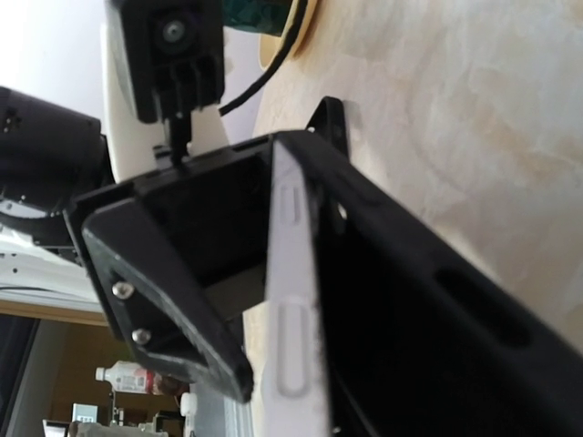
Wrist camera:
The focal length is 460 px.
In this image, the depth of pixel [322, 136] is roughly 34.2 cm.
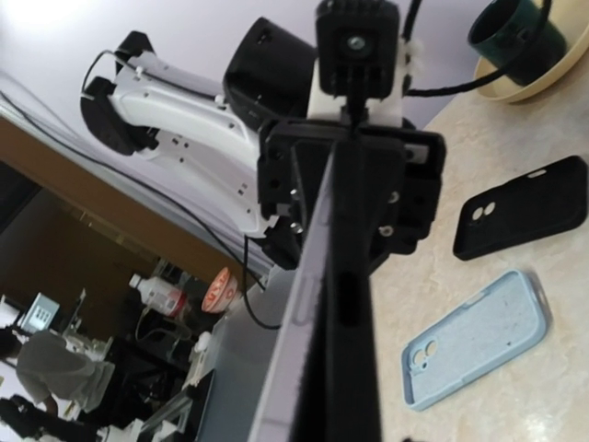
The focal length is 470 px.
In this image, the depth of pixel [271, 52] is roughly 29.5 cm.
